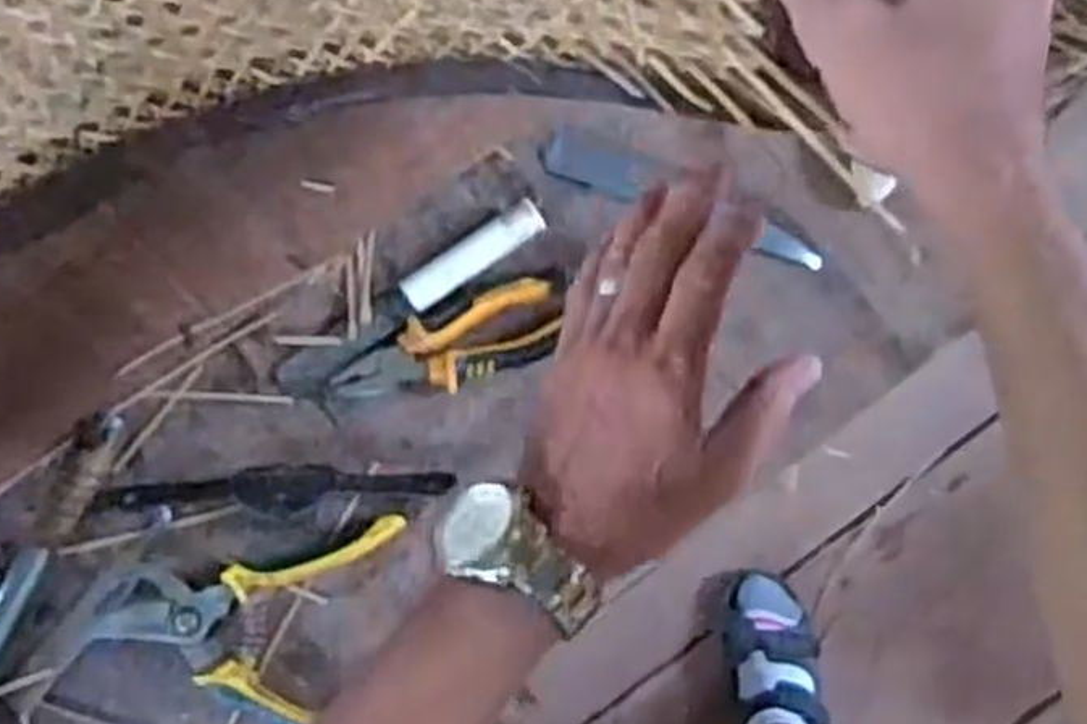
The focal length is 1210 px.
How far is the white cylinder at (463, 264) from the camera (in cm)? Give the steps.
Endpoints: (404, 303), (540, 210)
True span ~ 10.1 cm
Span in the image = sqrt((540 - 404)**2 + (303 - 210)**2) = 165 px
Depth = focal length * true span / span in the image = 1210 * 10.1 / 165 = 74.1 cm
